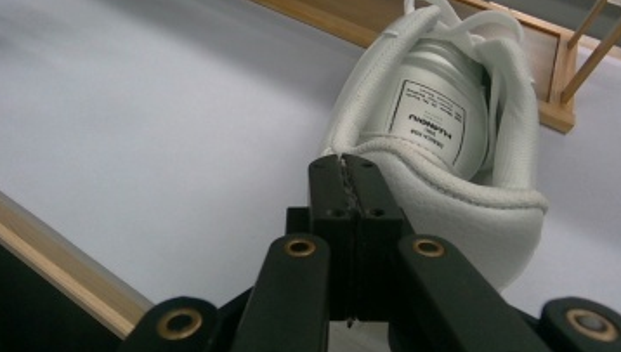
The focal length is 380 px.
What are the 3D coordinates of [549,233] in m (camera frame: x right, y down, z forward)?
(0.149, 0.036, 0.237)

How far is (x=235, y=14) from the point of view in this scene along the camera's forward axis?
1.189 ft

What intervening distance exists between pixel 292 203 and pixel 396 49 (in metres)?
0.102

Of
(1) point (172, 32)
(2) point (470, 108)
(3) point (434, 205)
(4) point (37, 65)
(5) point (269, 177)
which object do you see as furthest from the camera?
(1) point (172, 32)

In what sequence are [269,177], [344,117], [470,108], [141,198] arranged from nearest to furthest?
[344,117]
[470,108]
[141,198]
[269,177]

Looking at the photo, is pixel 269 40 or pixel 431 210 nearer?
pixel 431 210

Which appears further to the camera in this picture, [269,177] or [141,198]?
[269,177]

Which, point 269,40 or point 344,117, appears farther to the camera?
point 269,40

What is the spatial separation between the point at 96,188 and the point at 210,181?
0.199 feet

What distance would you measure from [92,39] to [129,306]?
234 mm

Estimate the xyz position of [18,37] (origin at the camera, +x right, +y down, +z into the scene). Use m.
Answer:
(-0.226, -0.107, 0.284)

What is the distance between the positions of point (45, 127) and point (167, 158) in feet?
0.256

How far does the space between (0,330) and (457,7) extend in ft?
1.695

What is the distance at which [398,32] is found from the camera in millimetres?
173

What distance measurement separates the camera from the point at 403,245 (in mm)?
74

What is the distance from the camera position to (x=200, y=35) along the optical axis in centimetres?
32.6

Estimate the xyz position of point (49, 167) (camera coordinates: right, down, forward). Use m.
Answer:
(-0.146, -0.005, 0.208)

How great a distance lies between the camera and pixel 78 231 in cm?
18.5

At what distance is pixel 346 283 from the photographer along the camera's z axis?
0.081 meters

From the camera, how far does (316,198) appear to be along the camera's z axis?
0.280ft

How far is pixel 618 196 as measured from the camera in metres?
0.272

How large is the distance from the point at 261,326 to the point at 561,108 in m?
0.363

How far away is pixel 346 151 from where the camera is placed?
0.128m
